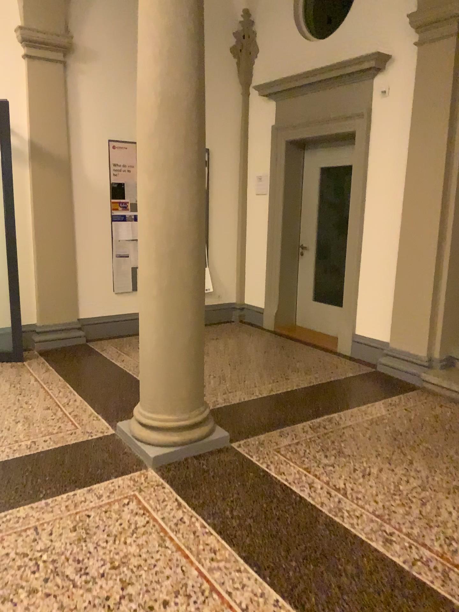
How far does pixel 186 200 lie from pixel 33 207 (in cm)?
256

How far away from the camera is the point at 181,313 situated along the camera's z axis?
2932 mm

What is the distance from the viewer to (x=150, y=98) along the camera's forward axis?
265 centimetres

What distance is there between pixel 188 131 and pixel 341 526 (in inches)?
84.3

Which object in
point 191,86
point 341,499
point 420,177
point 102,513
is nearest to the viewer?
point 102,513

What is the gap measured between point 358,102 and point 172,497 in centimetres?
390

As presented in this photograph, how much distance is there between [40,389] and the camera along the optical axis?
3912 mm

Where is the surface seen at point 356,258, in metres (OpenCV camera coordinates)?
(1.22, -0.39, 4.87)

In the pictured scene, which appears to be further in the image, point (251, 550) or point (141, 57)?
point (141, 57)

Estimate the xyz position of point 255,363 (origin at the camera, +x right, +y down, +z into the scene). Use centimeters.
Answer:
(25, 59, 466)

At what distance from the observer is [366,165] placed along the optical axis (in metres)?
4.68

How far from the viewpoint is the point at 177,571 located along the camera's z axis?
6.68ft

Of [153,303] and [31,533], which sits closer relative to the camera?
[31,533]

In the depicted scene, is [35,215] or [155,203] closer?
[155,203]

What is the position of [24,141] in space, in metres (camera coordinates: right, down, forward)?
(-1.83, -1.42, 4.55)

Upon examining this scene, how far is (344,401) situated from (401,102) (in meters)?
2.58

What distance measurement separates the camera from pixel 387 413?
11.8 ft

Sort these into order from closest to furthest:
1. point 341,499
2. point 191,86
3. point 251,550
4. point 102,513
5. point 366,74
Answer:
point 251,550
point 102,513
point 341,499
point 191,86
point 366,74

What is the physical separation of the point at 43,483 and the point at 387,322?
3.24 meters

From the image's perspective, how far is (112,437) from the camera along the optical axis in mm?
3115

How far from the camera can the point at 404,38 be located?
13.9 feet

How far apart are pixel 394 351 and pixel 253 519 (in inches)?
103

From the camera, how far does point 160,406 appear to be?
118 inches
